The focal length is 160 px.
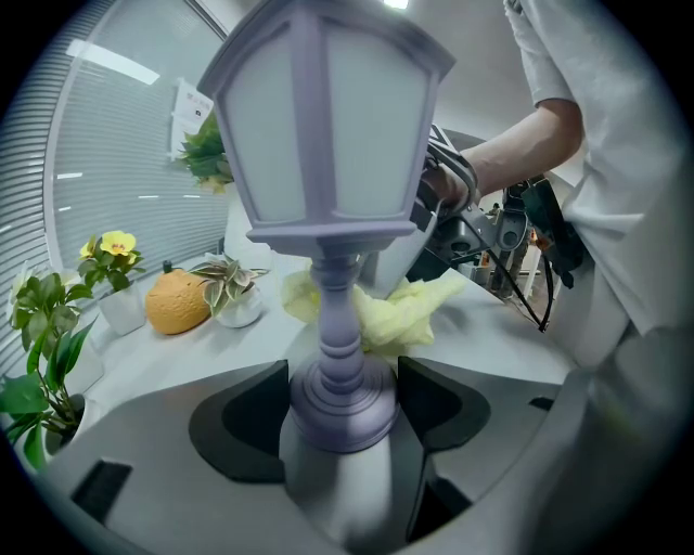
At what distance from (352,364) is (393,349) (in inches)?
2.66

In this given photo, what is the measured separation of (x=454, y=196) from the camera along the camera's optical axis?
11.9 cm

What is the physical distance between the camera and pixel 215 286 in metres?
0.13

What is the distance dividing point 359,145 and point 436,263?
0.510 feet

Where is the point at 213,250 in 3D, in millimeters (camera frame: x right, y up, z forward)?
(-790, 165, 795)

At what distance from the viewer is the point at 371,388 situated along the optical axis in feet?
0.30

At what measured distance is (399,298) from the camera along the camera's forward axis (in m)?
0.10

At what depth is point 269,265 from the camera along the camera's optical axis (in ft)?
1.18

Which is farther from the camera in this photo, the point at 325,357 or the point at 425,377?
the point at 325,357

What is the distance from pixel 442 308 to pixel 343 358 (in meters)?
0.17

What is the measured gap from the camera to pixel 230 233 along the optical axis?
0.947 feet

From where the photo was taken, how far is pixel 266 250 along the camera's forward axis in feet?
1.11

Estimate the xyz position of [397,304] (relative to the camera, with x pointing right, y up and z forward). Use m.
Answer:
(0.029, -0.015, 0.094)

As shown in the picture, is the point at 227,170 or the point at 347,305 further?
the point at 227,170

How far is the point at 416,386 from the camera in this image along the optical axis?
6.7cm

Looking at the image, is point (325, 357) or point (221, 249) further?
point (221, 249)

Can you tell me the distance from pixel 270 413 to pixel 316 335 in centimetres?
10.0
